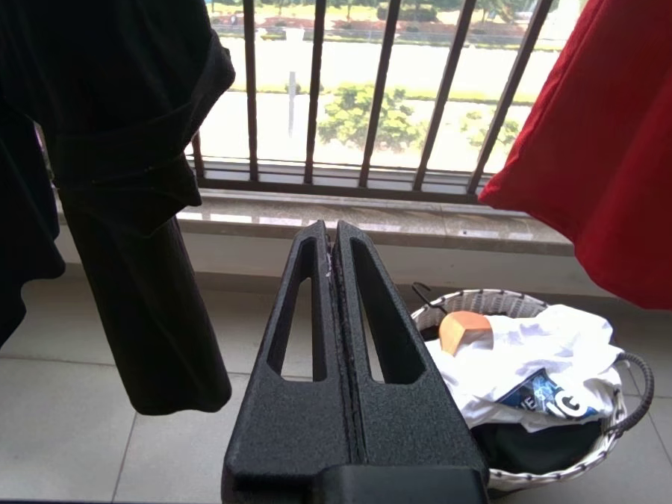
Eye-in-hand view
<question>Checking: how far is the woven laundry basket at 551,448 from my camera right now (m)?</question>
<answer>approximately 0.795 metres</answer>
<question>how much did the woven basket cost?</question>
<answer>i can't tell the basket's price from a photo.</answer>
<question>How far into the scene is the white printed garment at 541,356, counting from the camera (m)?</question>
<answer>approximately 0.873 metres</answer>
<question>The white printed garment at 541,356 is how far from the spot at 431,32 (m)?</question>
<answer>approximately 0.684 metres</answer>
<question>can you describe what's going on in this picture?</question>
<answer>a black gripper points out over a tiled balcony with a railing, where dark and red fabric hangs on either side and a woven basket holds a white printed garment and other things.</answer>
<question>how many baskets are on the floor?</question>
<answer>just one</answer>
